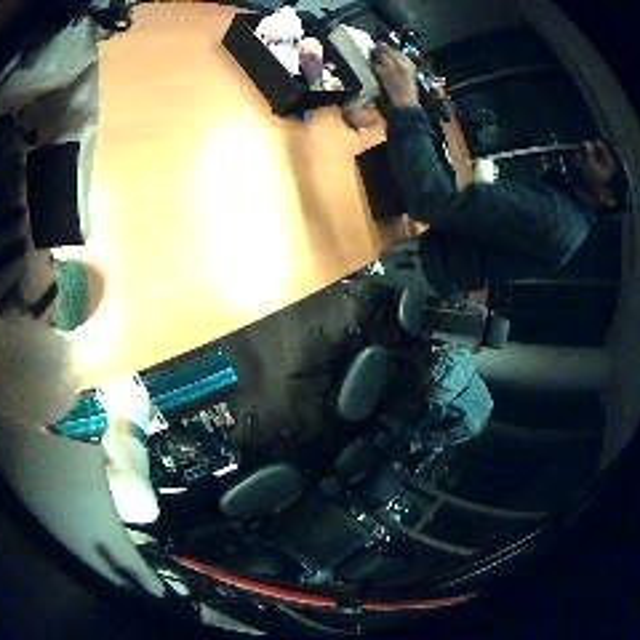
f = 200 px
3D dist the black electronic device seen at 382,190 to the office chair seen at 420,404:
133.5 cm.
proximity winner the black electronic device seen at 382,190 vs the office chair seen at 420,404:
The black electronic device.
